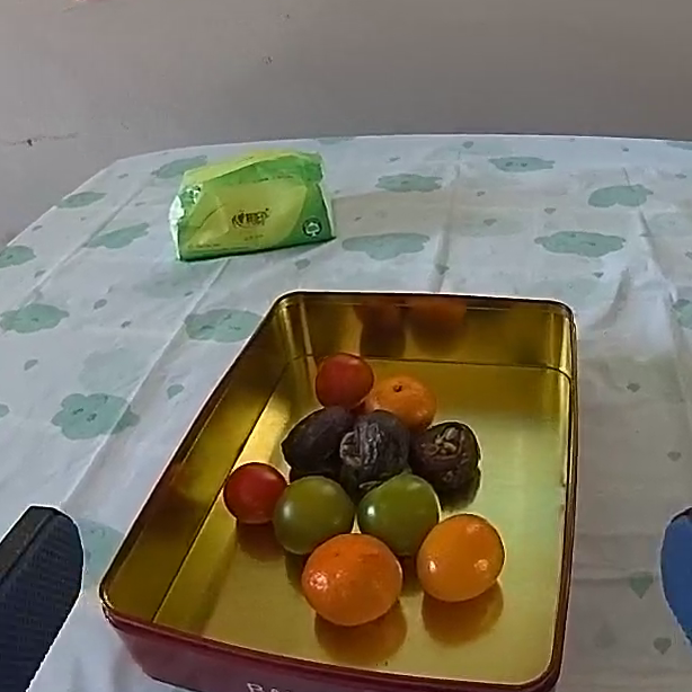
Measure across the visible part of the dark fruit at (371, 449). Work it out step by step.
Real size ≈ 3.6 cm
Opposite edges: (342, 464), (408, 431)
Size in the image = √((408 - 342)² + (464 - 431)²) = 74 px
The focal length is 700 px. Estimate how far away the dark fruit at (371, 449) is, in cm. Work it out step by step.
Distance from the camera = focal length × real size / size in the image = 700 × 3.6 / 74 = 34.1 cm
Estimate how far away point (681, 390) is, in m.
0.376
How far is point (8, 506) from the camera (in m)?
0.347
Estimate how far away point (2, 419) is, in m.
0.415
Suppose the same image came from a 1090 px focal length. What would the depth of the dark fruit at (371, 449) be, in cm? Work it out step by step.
Distance from the camera = focal length × real size / size in the image = 1090 × 3.6 / 74 = 53.0 cm
